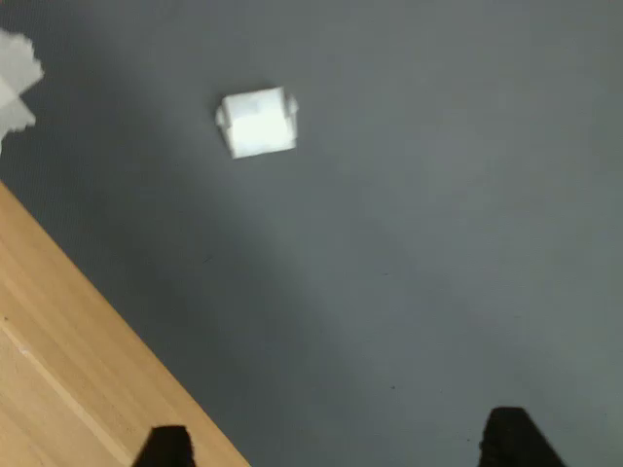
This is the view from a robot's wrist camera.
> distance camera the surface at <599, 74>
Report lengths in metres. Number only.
0.265
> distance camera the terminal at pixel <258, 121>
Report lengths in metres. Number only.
0.247
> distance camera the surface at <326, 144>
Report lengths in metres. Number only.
0.265
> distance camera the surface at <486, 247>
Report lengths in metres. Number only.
0.282
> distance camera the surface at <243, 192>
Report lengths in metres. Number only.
0.268
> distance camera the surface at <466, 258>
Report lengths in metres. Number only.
0.282
